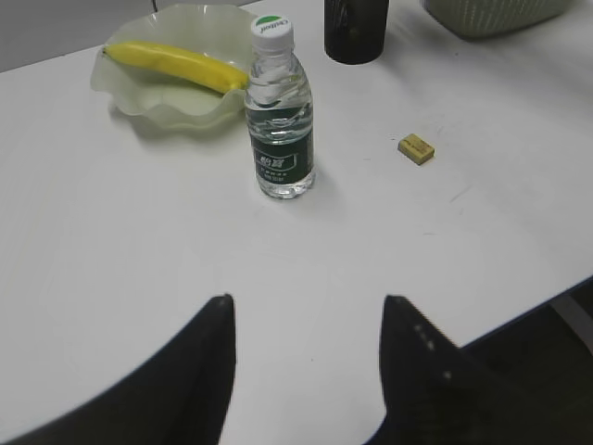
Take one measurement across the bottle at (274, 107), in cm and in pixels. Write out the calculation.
Physical size: about 5.5 cm
Edge pixels: (246, 108), (312, 106)
Size in the image = sqrt((312 - 246)^2 + (108 - 106)^2) = 66 px
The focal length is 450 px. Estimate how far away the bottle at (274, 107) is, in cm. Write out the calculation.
Distance = focal length * physical size / size in the image = 450 * 5.5 / 66 = 37.5 cm
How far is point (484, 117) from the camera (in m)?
0.510
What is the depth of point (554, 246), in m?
0.405
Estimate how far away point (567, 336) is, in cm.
107.3
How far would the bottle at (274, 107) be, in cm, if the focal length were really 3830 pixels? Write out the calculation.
Distance = focal length * physical size / size in the image = 3830 * 5.5 / 66 = 319.2 cm
